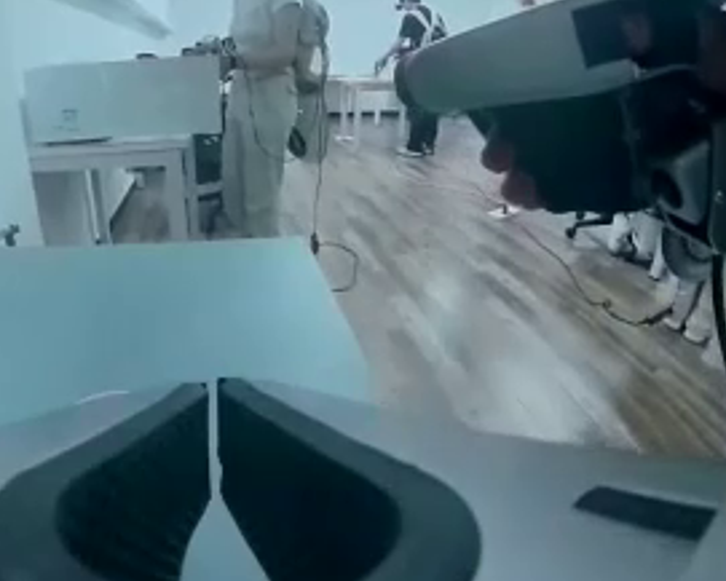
Query: Need to know the nearer one: the person @ (269,68) or the surface at (379,255). Format: JSON
Result: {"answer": "person @ (269,68)"}
Query: Where along the depth axis is the surface at (36,100), counting from the camera, in metres? A rough figure will do. Format: JSON
Result: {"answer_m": 0.8}
Query: I'm wondering how far the surface at (274,49) is from the surface at (475,378). Measure in metres. A rough figure will do. Format: JSON
Result: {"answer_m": 1.4}
Query: Does the surface at (475,378) or the surface at (111,108) sit farther from the camera? Format: JSON
Result: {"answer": "surface at (475,378)"}
Query: Along the viewing direction, how far away is the surface at (274,49), in metres? A rough figure will do. Format: JSON
Result: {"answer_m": 1.3}
Query: Looking at this photo, what's the depth of the surface at (405,38), in metres? A rough figure will do. Format: JSON
Result: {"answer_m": 3.6}
